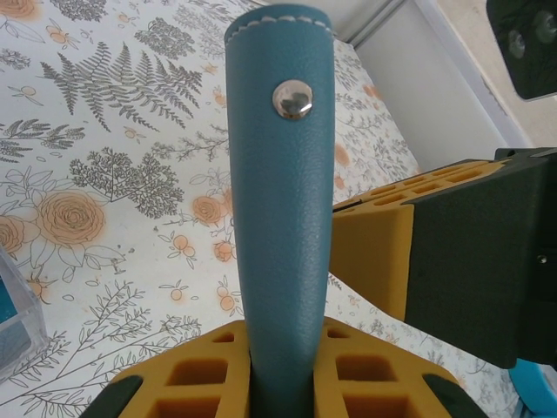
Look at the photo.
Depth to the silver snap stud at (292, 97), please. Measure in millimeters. 55 millimeters.
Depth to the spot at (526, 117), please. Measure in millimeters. 631 millimeters.
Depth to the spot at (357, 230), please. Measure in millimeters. 109 millimeters.
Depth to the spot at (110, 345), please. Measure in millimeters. 211 millimeters.
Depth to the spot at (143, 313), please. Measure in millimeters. 230 millimeters.
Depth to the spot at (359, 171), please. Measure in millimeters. 509 millimeters.
